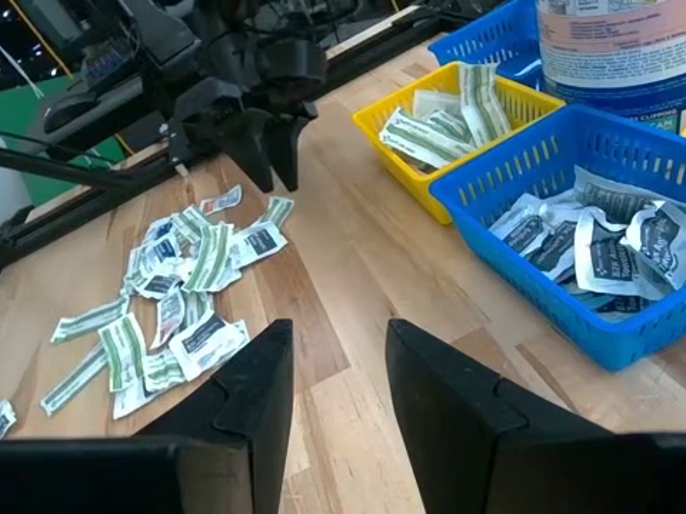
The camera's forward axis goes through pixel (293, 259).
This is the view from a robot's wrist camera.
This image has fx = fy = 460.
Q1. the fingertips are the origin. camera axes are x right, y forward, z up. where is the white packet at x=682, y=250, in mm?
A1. (180, 119, 21)

